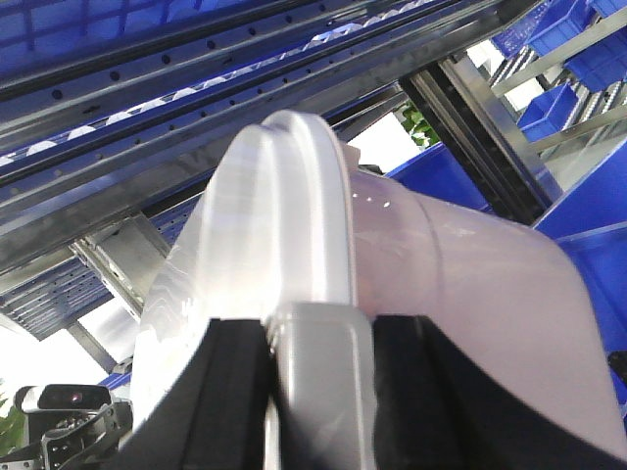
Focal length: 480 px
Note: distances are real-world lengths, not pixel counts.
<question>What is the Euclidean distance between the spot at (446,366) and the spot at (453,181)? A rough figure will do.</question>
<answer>994 millimeters</answer>
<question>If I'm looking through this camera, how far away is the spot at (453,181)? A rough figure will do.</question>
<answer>1037 millimeters</answer>
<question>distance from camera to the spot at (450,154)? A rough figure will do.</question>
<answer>1040 millimeters</answer>
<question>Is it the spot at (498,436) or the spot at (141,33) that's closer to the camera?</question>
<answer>the spot at (498,436)</answer>
